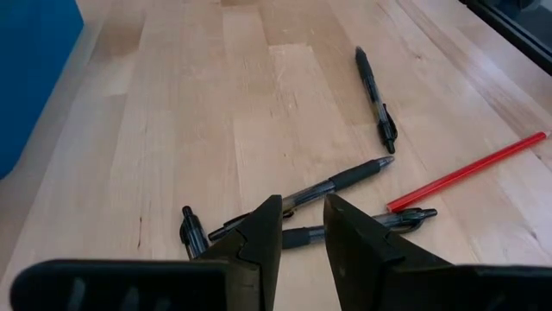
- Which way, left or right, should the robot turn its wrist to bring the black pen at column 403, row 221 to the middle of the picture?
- right
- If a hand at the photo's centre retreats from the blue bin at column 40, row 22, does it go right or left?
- right
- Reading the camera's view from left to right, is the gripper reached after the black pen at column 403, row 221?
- no
